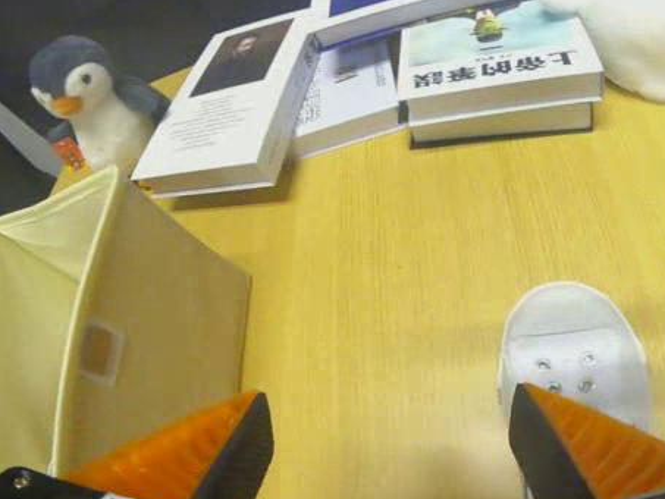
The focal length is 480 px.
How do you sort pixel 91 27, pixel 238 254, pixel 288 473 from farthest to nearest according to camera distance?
pixel 91 27 → pixel 238 254 → pixel 288 473

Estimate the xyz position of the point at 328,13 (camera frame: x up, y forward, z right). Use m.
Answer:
(0.278, 0.445, -0.011)

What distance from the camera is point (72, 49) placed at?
0.442 m

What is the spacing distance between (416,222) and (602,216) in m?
0.149

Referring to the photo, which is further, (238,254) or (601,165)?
(238,254)

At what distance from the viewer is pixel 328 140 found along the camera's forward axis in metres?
0.465

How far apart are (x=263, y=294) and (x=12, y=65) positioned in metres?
0.907

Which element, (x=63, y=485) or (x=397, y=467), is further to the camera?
(x=397, y=467)

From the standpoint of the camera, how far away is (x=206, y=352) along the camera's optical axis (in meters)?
0.344

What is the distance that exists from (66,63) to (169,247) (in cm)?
31.3

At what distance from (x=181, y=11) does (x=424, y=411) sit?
809 mm

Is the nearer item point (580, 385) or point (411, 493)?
point (580, 385)

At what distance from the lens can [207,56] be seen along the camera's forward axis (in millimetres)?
581

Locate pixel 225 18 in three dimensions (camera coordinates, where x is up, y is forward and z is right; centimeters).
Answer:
(46.0, 74.6, -20.1)

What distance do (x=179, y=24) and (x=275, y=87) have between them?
459 millimetres

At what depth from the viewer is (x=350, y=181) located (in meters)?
0.440

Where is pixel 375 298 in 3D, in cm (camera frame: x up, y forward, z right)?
(-4.4, 37.1, 3.2)

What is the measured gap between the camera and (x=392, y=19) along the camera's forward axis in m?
0.416

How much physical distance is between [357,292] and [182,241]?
0.466 feet

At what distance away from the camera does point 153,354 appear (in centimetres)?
28.8

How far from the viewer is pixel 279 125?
446 mm

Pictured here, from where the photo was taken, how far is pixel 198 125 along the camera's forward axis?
478mm

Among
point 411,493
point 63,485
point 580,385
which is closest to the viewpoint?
point 63,485
